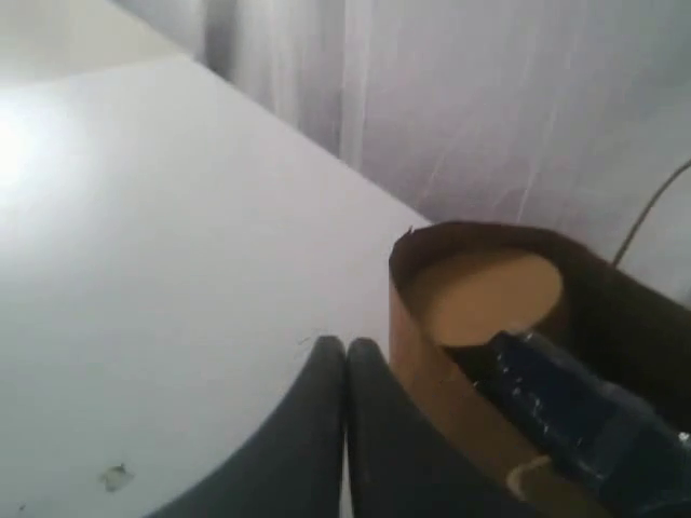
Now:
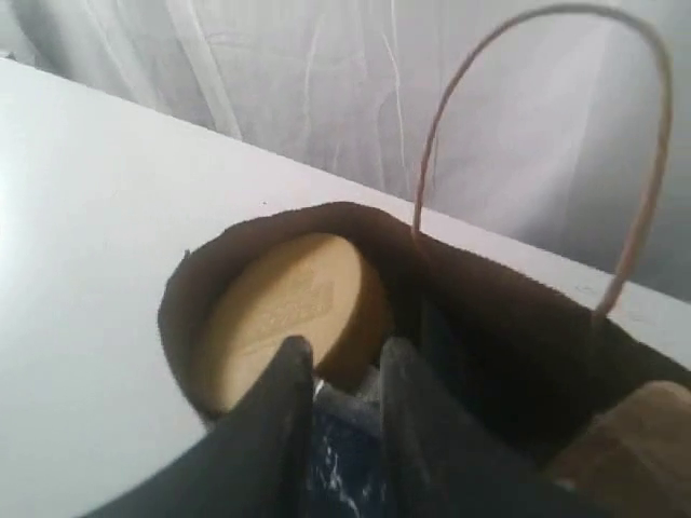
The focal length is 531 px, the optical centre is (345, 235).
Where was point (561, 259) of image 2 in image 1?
hidden
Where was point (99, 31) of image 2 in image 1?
[271, 63]
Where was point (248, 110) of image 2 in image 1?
[375, 165]
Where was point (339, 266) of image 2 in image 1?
[538, 273]
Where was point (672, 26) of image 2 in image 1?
out of view
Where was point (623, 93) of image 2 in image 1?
out of view
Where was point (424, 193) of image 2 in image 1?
hidden
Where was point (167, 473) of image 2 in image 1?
on the gripper
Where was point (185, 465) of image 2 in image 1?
on the gripper
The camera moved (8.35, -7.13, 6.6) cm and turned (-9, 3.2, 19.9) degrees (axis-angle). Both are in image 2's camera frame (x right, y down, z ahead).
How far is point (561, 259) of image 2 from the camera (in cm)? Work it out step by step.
Match in image 1: hidden, so can't triangulate
Estimated depth ≈ 52.2 cm
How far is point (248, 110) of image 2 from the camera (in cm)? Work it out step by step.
Match in image 1: (375, 165)
Lens distortion: small
Without the rotation = (375, 165) rotated by (9, -3.2, -19.9) degrees = (305, 78)
Parallax in x = 305 - 248 = 57 px
Pixels from centre = 305 - 345 = -40 px
Depth = (focal length * move right - pixels from centre * move ahead) / parallax = (531 * 8.35 - (-40) * 6.6) / 57 = (4433.85 - (-264)) / 57 = 4697.85 / 57 = 82.4 cm
